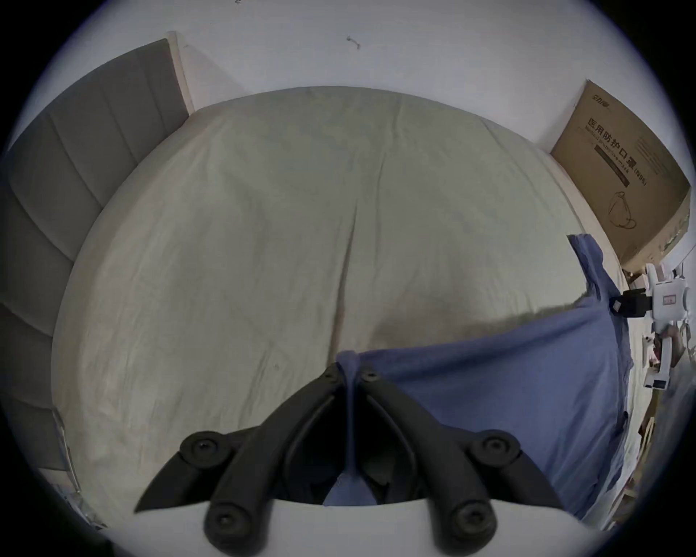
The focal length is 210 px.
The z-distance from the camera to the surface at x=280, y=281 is 15.5 cm.
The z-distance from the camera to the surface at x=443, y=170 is 24.2 cm.
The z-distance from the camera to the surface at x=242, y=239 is 17.2 cm.
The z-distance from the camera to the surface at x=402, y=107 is 37.6 cm.
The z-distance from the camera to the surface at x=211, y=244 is 16.9 cm.
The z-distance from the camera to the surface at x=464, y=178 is 24.0 cm.
